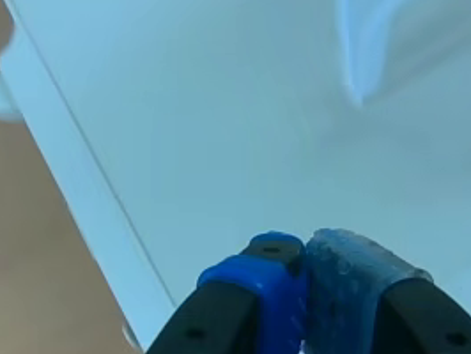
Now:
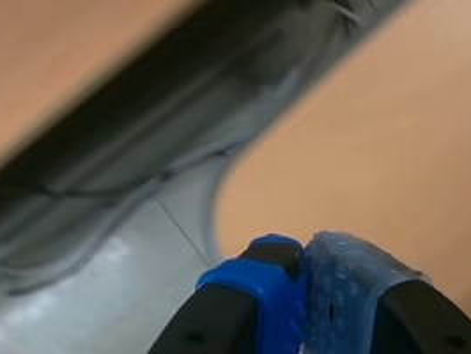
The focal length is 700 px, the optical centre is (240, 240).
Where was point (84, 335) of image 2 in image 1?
out of view
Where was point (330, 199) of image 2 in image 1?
out of view
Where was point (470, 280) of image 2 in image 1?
out of view
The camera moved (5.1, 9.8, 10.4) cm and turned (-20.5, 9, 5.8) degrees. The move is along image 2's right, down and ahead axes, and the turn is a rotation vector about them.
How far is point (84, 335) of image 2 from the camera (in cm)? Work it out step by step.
Same point in image 1: out of view, so can't triangulate
Depth by eye ~ 120.4 cm
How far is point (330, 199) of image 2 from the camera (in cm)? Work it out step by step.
Same point in image 1: out of view, so can't triangulate
Depth by eye ~ 38.4 cm
